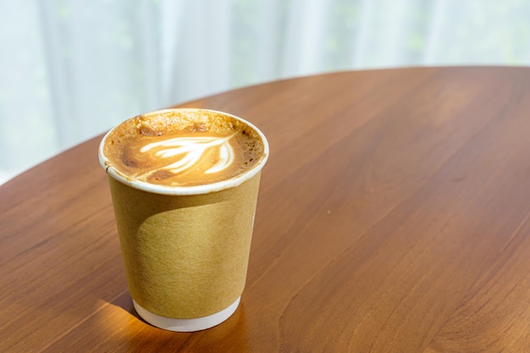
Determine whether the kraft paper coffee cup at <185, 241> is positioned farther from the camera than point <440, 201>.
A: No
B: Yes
A
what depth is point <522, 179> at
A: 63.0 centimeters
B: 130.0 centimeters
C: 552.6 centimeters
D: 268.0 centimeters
A
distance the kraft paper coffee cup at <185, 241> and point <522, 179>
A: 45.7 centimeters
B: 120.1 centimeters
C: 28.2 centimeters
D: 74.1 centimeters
C
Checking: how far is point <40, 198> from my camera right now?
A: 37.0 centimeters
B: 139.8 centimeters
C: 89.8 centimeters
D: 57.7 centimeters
D
